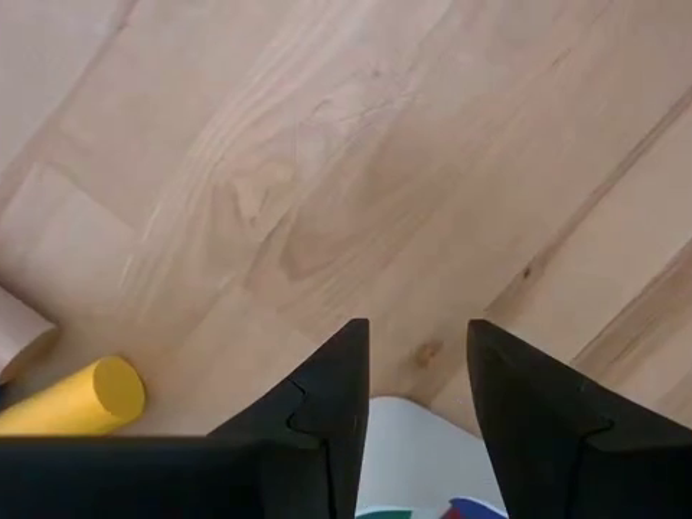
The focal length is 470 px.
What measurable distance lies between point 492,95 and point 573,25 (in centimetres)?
4.0

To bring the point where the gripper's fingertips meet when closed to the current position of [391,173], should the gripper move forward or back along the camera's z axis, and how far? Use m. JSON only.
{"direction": "forward", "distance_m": 0.083}

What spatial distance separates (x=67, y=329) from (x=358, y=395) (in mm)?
181

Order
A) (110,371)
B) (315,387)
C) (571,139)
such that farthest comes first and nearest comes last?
(110,371) > (571,139) > (315,387)

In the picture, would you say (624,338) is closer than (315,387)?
No

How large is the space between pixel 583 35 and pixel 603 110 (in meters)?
0.030

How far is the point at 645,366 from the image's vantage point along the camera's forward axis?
204 millimetres

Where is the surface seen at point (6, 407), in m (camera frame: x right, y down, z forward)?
(-0.158, 0.069, 0.223)

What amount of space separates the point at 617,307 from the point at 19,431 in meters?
0.262

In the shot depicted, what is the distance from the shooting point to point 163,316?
21.2 cm

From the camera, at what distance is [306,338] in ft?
0.690

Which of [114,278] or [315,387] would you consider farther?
[114,278]

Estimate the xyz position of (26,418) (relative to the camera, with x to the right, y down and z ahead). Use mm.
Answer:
(-133, 67, 200)

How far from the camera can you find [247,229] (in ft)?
0.659

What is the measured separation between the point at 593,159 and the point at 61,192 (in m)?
0.222

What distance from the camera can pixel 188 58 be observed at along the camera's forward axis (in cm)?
18.7

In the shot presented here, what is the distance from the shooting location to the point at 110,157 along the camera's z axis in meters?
0.198

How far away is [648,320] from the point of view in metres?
0.199

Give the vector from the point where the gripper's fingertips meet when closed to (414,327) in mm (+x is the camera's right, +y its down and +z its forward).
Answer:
(14, 10, 98)

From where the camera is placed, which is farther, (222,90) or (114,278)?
(114,278)

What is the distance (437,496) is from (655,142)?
0.161 m

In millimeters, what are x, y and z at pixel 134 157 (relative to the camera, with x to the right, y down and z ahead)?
(-87, -42, 197)

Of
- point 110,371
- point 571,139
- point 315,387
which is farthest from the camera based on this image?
point 110,371

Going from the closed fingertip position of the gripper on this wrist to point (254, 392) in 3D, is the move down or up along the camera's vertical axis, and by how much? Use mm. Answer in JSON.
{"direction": "down", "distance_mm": 42}

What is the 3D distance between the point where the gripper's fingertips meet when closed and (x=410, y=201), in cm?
9.7

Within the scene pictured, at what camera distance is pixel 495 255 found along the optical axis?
0.197 metres

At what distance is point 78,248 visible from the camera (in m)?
0.207
